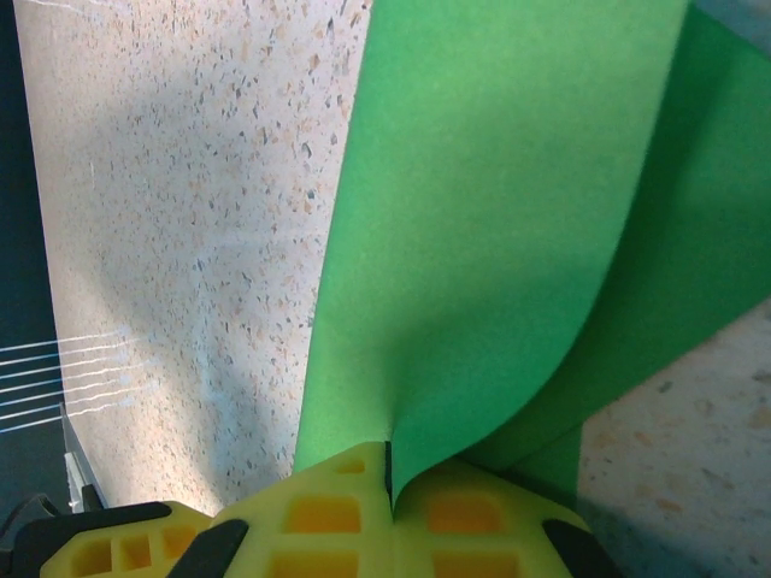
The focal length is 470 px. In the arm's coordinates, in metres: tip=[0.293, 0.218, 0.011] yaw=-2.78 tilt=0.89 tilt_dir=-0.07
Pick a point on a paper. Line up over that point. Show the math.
Paper: at (481, 218)
Where the gripper would land: (414, 459)
Offset right in the picture ≈ 0.022 m
Offset up in the picture ≈ 0.048 m
Picture right, in the arm's axes = (cos(yaw), sin(yaw)) = (cos(-2.78), sin(-2.78)) = (-0.935, -0.354)
Picture up, in the arm's axes = (-sin(yaw), cos(yaw)) = (0.354, -0.935)
Move = offset right × picture right + offset up × picture up = 0.022 × (-0.935, -0.354) + 0.048 × (0.354, -0.935) = (-0.004, -0.053) m
Goal = tip + move = (0.293, 0.218) + (-0.004, -0.053) = (0.289, 0.165) m
Distance to move = √((-0.004)² + (-0.053)²) = 0.053 m
Already lined up (within 0.02 m)? 0.053 ≥ 0.02, so no
